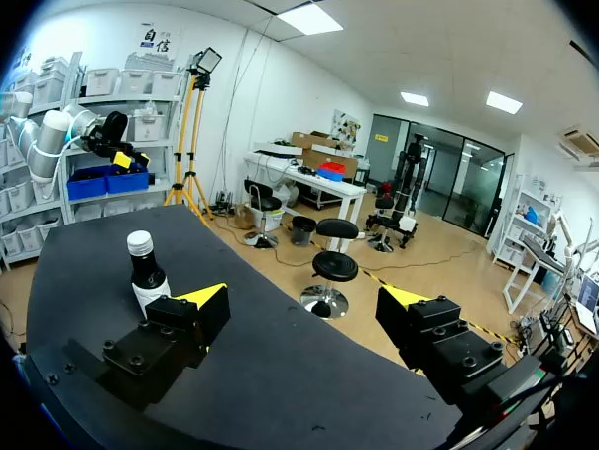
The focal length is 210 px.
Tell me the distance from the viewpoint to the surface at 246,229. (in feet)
7.9
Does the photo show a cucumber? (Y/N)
N.
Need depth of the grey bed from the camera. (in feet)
No grey bed in this image.
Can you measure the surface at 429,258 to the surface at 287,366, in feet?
9.1
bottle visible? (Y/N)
Y.
